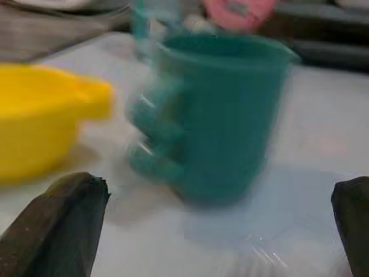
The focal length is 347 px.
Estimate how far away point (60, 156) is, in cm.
22.4
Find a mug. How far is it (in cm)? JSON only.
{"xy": [222, 115], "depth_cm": 17.4}
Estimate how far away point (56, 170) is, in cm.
24.0
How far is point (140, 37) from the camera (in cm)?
48.5
